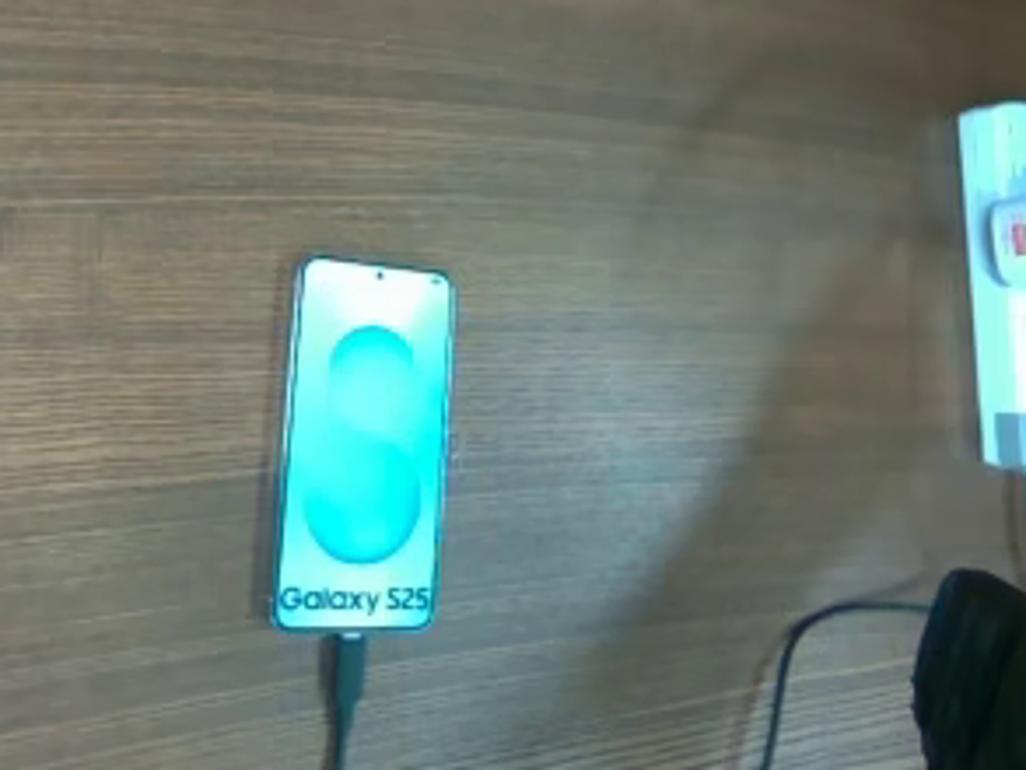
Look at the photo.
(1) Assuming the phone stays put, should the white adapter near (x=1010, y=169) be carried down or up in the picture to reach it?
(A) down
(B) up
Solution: (A)
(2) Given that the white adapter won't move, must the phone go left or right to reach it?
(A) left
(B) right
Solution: (B)
